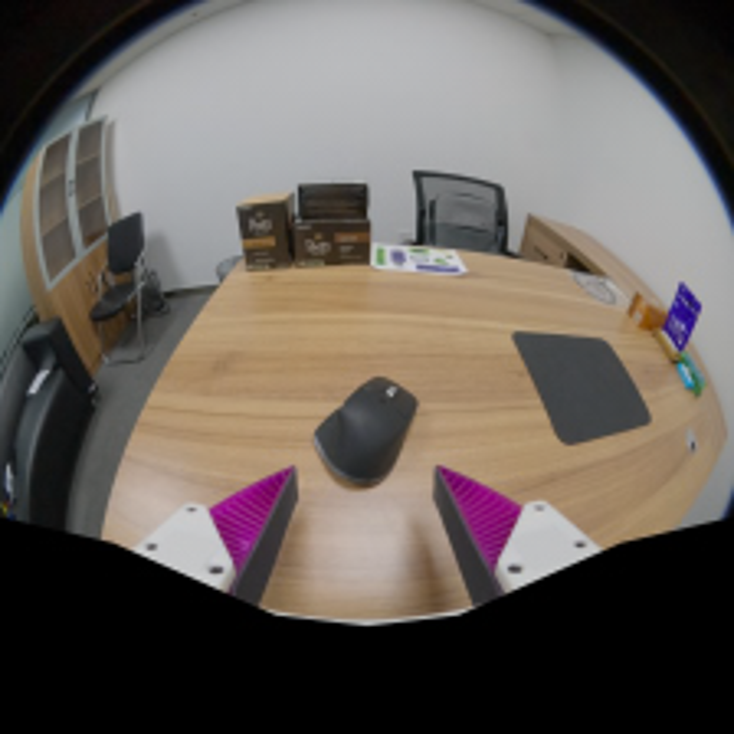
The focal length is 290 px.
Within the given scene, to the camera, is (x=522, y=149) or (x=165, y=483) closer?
(x=165, y=483)

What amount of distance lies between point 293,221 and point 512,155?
1608mm

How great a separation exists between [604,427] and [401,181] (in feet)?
5.358

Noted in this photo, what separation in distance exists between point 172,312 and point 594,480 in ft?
7.587

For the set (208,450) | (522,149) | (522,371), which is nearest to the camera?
(208,450)

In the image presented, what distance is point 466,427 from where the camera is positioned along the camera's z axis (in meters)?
0.291

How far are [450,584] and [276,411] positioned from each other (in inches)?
9.70

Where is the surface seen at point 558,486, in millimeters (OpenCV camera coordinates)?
(203, 128, 233)

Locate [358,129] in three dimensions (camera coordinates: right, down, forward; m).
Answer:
(-0.049, -1.321, 1.187)

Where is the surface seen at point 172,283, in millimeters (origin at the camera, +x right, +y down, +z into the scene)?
(-1522, -641, 1780)

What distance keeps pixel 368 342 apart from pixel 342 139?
151.1 cm

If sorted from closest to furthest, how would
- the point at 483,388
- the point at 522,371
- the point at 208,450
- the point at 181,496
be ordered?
1. the point at 181,496
2. the point at 208,450
3. the point at 483,388
4. the point at 522,371

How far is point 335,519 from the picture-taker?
22.1 centimetres

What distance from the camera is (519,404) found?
31.3 cm

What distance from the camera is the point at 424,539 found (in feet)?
0.682

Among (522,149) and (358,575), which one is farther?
(522,149)

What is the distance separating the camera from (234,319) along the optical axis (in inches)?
16.47

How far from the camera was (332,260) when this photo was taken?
0.538m

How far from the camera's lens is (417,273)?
536mm

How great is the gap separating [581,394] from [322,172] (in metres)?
1.668

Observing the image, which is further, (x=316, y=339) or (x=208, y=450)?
(x=316, y=339)

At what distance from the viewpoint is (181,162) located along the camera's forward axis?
1167 millimetres

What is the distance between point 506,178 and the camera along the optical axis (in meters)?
1.332
